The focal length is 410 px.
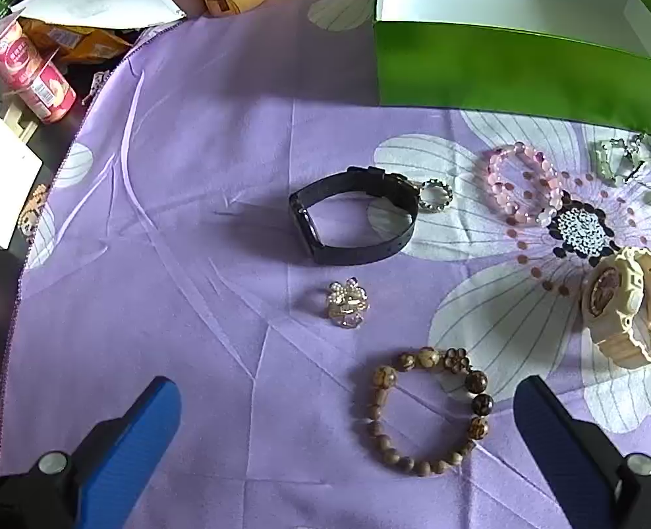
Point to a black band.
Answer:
(352, 224)

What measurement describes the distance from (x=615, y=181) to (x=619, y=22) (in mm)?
246

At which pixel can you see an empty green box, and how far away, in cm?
(543, 76), 21.7 cm

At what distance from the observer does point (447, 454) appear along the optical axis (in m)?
0.177

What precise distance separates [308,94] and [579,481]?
11.58 inches

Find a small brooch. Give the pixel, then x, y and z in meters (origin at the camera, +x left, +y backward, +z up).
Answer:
(347,302), at (-0.011, -0.207, -0.019)

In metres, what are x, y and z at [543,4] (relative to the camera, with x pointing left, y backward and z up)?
(-0.222, -0.310, 0.270)

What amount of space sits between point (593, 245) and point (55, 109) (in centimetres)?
49.8

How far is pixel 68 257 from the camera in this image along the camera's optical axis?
0.264 meters

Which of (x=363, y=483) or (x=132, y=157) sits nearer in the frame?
(x=363, y=483)

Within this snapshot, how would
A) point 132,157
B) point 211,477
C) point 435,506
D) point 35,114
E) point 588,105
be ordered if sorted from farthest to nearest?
1. point 35,114
2. point 132,157
3. point 588,105
4. point 211,477
5. point 435,506

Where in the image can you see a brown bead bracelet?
(428,412)

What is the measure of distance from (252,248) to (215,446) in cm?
11.7

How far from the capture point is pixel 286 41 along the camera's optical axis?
0.327 m

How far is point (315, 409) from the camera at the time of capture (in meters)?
0.197

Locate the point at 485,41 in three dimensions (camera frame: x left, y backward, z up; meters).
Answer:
(-0.096, -0.205, 0.135)

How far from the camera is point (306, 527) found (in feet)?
0.564

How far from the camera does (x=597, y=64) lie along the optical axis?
19.3 centimetres

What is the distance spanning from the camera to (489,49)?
0.686 ft

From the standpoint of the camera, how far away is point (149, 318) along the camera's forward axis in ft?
0.760

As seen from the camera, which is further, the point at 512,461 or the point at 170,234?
the point at 170,234
